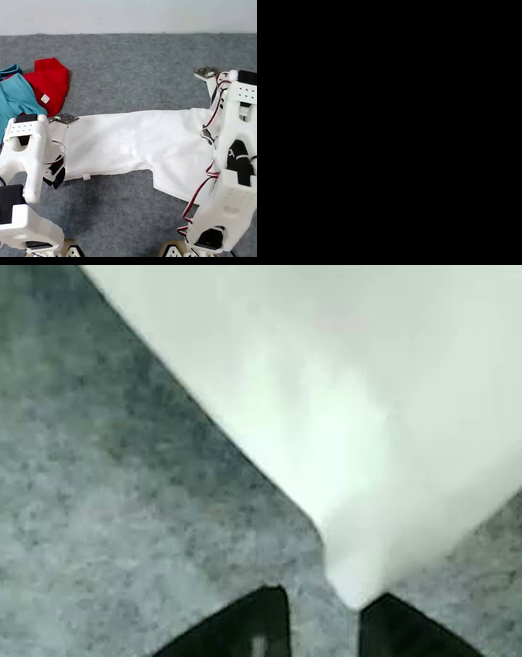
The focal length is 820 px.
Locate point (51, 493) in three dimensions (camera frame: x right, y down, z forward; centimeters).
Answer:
(-2.8, 0.4, 11.4)

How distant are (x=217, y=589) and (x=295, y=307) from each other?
53 millimetres

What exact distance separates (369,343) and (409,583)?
5.4 cm

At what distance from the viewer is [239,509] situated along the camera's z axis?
12.3cm

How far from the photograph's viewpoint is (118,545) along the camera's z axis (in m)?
0.12

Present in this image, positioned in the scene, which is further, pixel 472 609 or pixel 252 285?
pixel 472 609

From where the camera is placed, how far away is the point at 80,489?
0.12m

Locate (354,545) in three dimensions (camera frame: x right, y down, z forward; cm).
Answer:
(1.4, 1.3, 12.2)

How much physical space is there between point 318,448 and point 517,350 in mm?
29

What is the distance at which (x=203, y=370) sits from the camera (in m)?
0.10

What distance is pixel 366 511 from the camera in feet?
0.39

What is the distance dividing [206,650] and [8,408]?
0.04m

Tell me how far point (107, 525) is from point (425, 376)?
0.05 meters

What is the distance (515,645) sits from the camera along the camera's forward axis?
15.5cm

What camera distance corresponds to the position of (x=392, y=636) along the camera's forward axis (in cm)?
10.9

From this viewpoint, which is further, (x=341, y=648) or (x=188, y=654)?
(x=341, y=648)

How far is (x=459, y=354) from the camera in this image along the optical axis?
0.343 feet

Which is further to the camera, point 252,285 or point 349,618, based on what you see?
point 349,618

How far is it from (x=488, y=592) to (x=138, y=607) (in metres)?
0.06

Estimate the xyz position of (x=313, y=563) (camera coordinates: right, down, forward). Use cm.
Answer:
(0.9, 1.7, 13.4)

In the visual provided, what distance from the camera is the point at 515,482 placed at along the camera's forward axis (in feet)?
0.41
